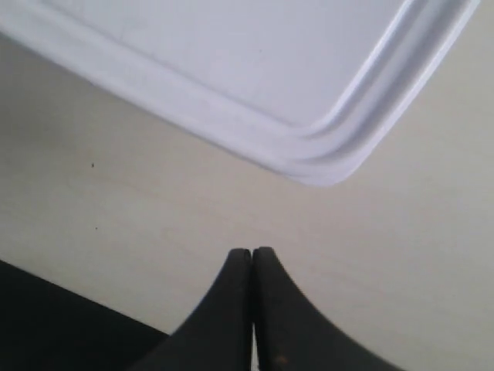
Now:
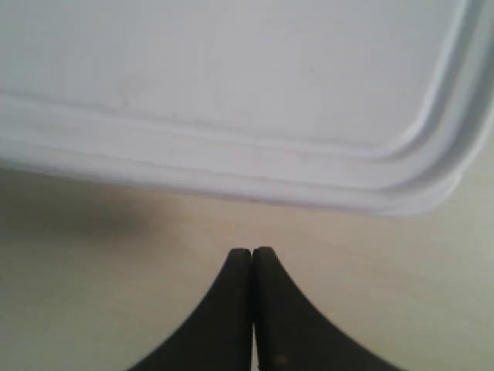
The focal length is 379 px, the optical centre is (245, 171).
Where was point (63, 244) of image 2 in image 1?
out of view
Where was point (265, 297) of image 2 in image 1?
on the gripper
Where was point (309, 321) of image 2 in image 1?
on the gripper
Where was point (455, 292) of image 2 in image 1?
out of view
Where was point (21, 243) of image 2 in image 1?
out of view
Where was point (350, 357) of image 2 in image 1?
on the gripper
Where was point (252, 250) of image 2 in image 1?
on the gripper
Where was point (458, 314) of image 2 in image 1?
out of view
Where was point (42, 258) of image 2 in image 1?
out of view
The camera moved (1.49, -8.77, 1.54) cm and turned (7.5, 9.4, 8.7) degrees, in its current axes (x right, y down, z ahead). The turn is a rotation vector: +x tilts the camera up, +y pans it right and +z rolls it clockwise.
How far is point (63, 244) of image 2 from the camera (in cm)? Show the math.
In image 1: out of view, so can't triangulate
Depth ≈ 15.5 cm
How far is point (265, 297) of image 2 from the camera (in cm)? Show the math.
In image 1: it moves with the camera, so can't triangulate
Depth ≈ 8.7 cm
